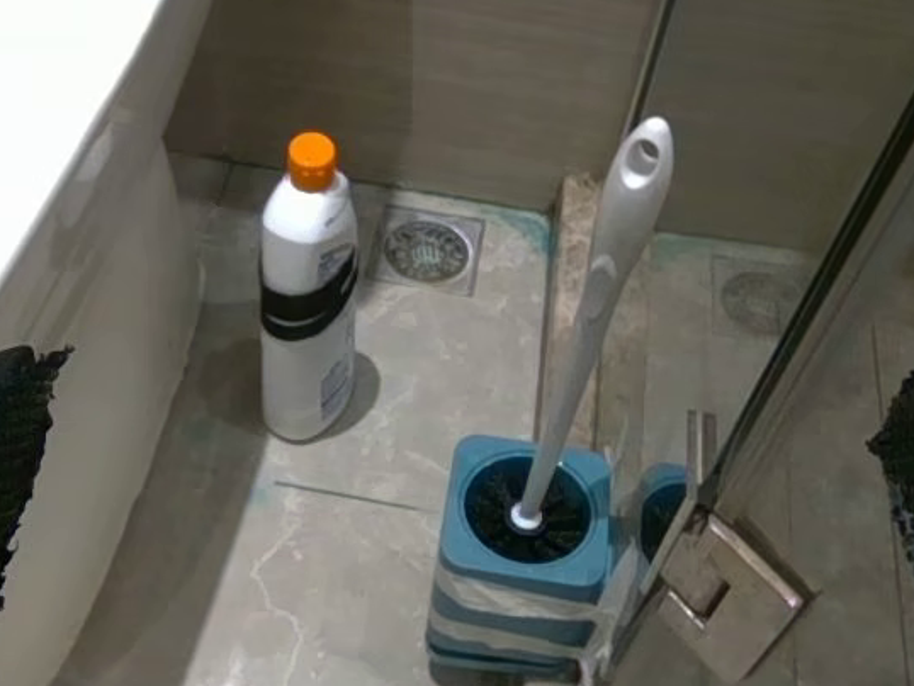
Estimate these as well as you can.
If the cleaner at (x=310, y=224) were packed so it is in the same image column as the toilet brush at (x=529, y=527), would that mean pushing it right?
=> yes
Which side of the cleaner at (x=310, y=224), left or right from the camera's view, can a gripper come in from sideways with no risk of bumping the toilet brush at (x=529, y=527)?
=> left
